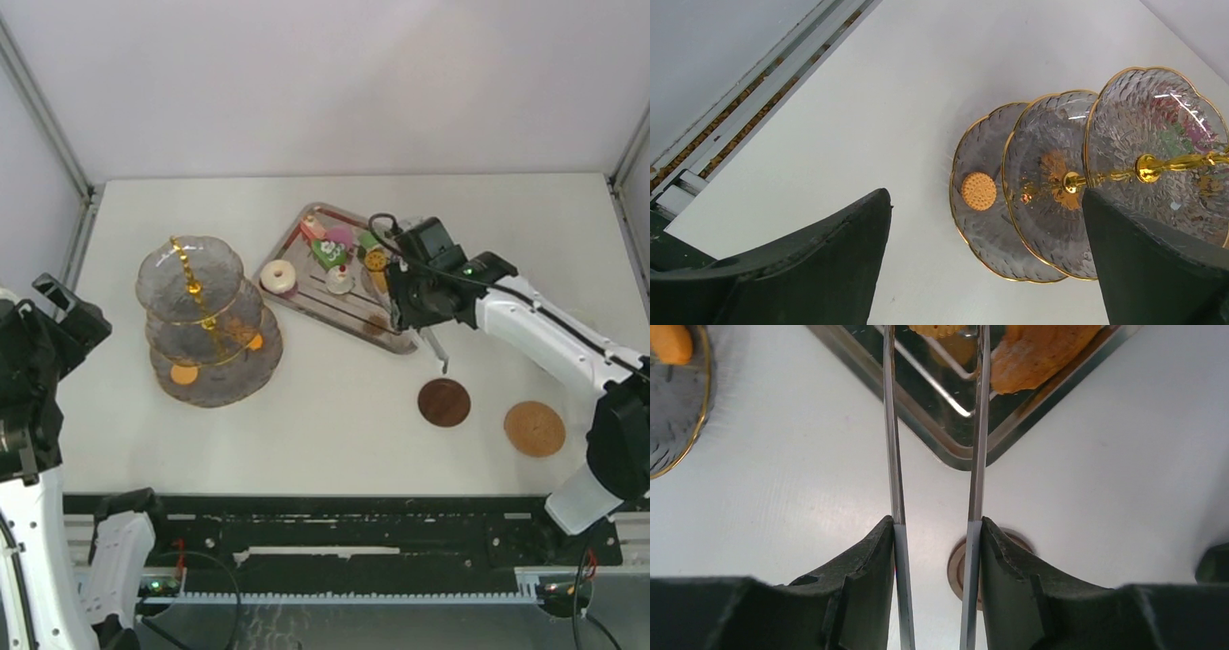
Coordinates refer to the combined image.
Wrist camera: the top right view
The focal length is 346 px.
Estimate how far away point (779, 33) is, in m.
0.442
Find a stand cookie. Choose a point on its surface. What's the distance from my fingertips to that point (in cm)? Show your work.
Where the fingertips would meet: at (987, 195), depth ~ 14.9 cm
Stand cookie: at (978, 190), depth ~ 44.6 cm
Forward = object depth - fingertip depth = 44.6 - 14.9 = 29.7 cm
Right of the fingertips ~ -1.5 cm
Down from the fingertips ~ 2.9 cm
Distance = sqrt(forward**2 + right**2 + down**2) = sqrt(29.7**2 + (-1.5)**2 + 2.9**2) = 29.9 cm
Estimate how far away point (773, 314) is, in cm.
6.8
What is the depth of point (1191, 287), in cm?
7.1
